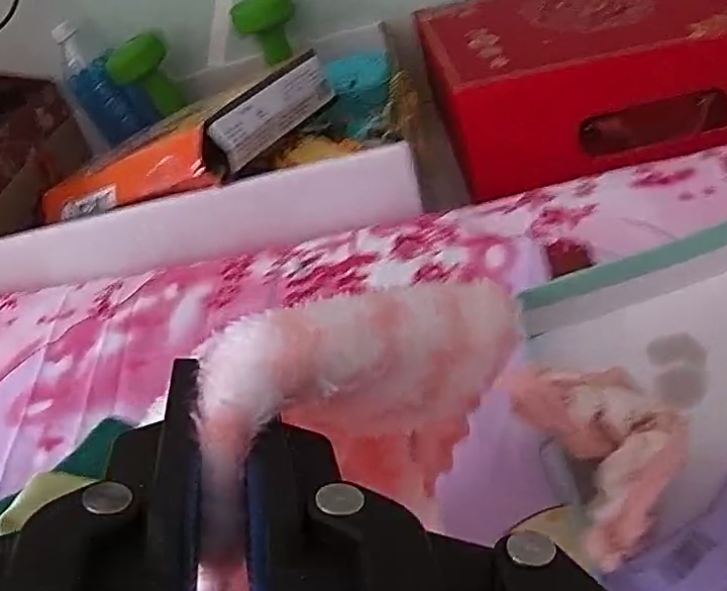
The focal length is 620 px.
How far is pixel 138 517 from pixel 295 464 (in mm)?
27

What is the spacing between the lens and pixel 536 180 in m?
0.470

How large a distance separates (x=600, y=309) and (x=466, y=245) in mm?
103

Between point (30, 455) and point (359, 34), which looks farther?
point (359, 34)

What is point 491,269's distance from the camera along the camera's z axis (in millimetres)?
356

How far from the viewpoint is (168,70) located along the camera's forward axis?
2.261 ft

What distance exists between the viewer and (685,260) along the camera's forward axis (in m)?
0.292

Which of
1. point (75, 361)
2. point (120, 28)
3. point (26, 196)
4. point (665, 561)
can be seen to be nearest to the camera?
point (665, 561)

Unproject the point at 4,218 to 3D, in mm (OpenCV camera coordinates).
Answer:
(-367, -74, 560)

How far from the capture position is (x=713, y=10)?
0.464 metres

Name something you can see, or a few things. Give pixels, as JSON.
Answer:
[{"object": "fluffy pink-and-white sock", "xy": [344, 339]}]

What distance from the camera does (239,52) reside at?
681 millimetres

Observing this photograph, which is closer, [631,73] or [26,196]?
[631,73]

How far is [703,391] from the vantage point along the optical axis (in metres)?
0.252

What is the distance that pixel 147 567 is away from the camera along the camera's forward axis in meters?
0.072

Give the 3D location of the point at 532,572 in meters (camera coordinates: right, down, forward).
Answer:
(0.024, 0.036, 0.074)

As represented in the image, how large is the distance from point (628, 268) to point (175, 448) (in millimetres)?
260

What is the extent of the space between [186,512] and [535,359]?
242 mm
